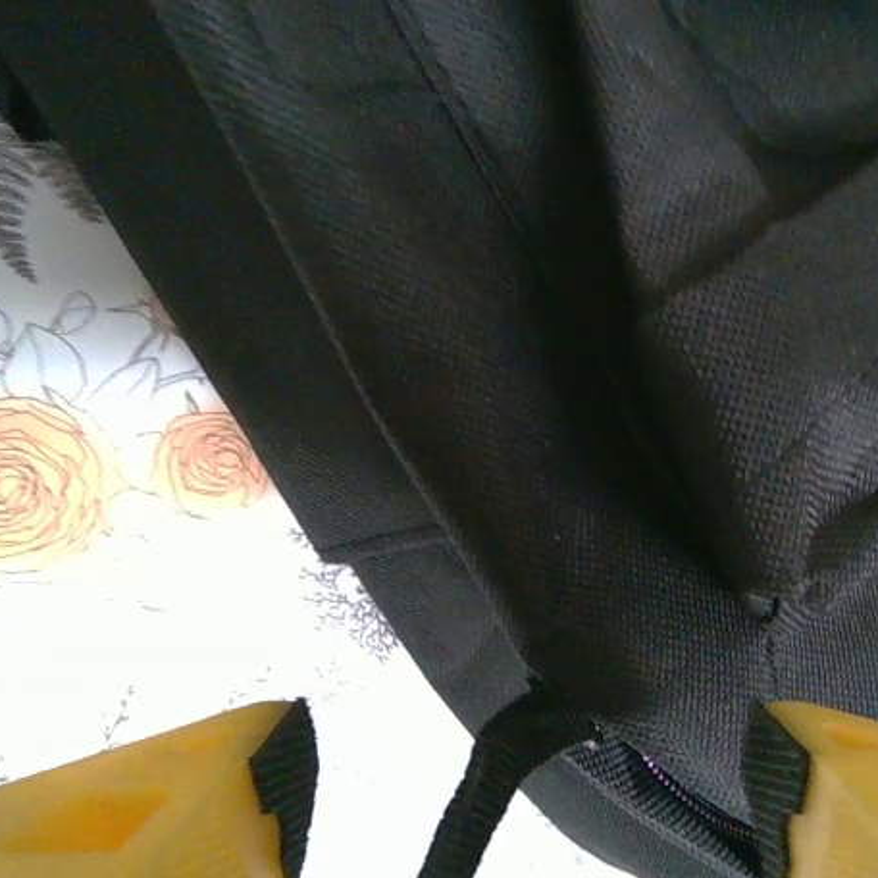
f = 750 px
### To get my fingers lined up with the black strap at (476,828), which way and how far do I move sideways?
About 0.7 centimeters left.

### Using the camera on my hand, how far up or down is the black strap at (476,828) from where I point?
Around 0.8 centimeters down, I think.

